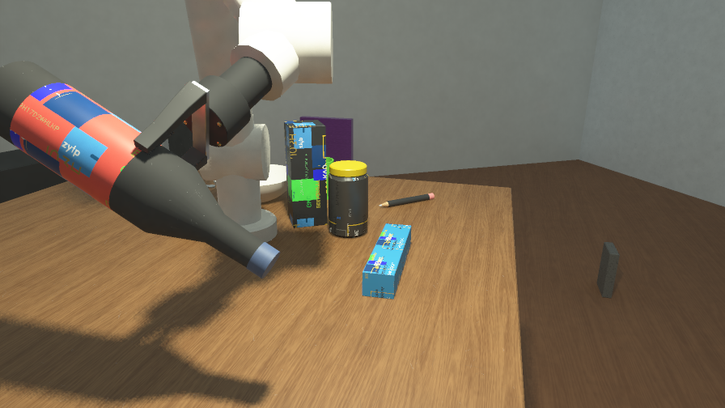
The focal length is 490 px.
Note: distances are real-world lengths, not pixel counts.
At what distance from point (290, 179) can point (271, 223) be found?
0.095 m

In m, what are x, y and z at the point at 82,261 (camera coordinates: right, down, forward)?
(-0.456, 0.094, 0.794)

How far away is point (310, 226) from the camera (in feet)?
3.104

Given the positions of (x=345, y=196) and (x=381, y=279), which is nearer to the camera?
(x=381, y=279)

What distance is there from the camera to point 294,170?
2.960 feet

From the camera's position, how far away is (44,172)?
79.62 inches

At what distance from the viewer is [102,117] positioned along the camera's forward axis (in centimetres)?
44.8

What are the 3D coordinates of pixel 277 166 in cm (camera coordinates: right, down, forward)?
(-20.4, -9.1, 117.6)

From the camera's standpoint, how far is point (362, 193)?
34.24 inches

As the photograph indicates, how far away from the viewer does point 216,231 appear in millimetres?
446

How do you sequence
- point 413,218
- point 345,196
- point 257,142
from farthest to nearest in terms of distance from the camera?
point 413,218 > point 345,196 > point 257,142

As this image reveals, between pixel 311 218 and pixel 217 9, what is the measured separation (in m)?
0.411

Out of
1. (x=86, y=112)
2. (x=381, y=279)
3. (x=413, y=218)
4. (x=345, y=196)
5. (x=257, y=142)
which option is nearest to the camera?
(x=86, y=112)

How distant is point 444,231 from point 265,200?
39.8 cm

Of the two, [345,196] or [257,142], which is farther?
[345,196]

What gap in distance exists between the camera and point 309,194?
925mm

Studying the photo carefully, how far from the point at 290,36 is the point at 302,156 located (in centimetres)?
35.4

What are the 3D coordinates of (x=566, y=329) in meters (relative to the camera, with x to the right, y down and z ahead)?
(0.898, 0.552, 2.151)

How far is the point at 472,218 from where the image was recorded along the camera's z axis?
99.1 cm

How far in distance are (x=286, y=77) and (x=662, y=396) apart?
186.2cm

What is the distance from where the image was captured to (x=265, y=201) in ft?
3.521

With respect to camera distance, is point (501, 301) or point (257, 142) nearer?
point (501, 301)

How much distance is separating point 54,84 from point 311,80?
0.894 ft
